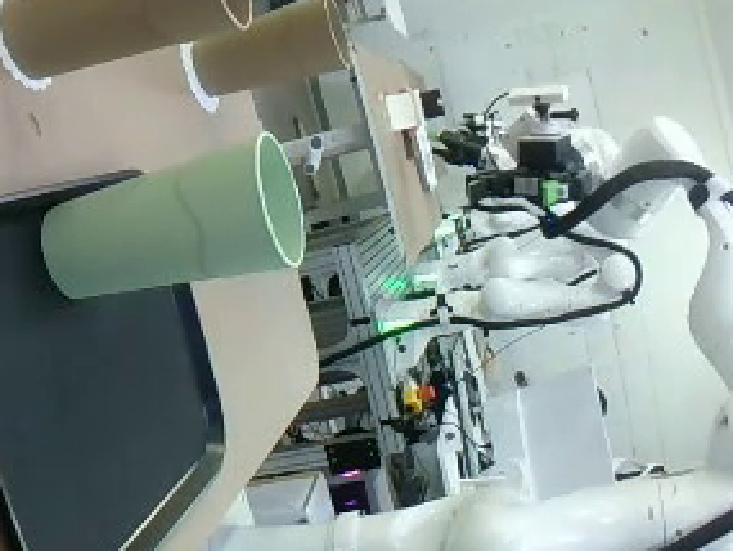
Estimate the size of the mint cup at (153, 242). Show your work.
Real size ≈ 17.0 cm
Edges: (53, 276), (297, 194)
Apparent size = √((297 − 53)² + (276 − 194)²) = 257 px
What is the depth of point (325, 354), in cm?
258.8
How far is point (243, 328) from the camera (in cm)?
95.8
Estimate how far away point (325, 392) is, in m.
2.988
